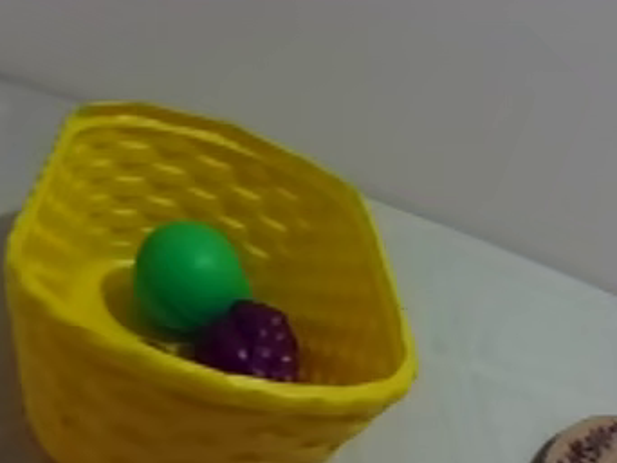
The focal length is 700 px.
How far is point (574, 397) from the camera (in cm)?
50.2
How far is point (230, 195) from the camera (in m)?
0.441
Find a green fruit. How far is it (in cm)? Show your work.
Position in the image: (190, 281)
Endpoints: (138, 298), (235, 250)
Span in the image = √((235 - 138)² + (298 - 250)²) = 108 px
True span ≈ 6.4 cm
Depth = focal length · true span / span in the image = 700 · 6.4 / 108 = 41.5 cm
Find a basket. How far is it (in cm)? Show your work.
Position in the image: (161, 427)
Endpoints: (12, 235), (380, 410)
Span in the image = √((380 - 12)² + (410 - 235)²) = 407 px
True span ≈ 16.1 cm
Depth = focal length · true span / span in the image = 700 · 16.1 / 407 = 27.7 cm
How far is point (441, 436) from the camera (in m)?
0.429
